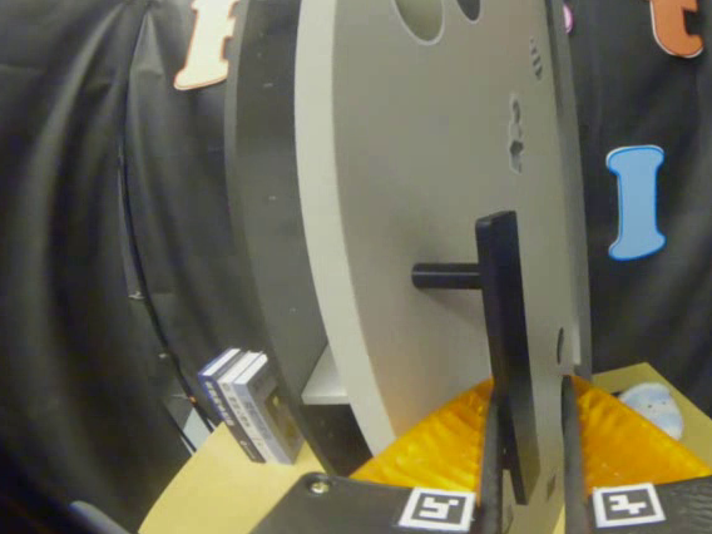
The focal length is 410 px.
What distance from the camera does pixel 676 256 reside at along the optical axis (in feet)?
2.659

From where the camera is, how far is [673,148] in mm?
726

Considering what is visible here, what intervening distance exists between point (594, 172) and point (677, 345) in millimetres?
650

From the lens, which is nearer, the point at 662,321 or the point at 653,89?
the point at 653,89

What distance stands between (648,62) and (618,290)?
26.96 inches

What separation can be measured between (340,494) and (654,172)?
40.37 inches

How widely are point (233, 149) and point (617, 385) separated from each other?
1042 millimetres

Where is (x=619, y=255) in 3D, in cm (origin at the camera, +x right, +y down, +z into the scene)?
(63.7, -2.3, 85.3)

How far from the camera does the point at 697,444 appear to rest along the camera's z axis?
1.627 feet

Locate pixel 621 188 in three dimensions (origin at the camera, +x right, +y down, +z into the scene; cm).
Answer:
(60.7, -20.8, 79.1)

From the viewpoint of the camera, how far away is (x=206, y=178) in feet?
2.881

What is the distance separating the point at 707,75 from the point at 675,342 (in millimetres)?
883

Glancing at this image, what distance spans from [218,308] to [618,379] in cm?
103.8

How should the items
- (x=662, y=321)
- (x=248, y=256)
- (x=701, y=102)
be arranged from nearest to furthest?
(x=248, y=256)
(x=701, y=102)
(x=662, y=321)

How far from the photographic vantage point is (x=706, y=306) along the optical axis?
32.46 inches

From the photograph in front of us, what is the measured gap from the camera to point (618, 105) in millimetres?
723

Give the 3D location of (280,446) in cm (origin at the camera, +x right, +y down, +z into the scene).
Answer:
(-19.5, 40.7, 76.3)

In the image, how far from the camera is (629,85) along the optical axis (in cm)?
69.9

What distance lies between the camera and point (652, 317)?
883mm

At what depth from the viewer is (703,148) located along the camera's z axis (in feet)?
2.301

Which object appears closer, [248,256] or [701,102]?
[248,256]

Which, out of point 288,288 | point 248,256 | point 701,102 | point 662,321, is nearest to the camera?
point 248,256
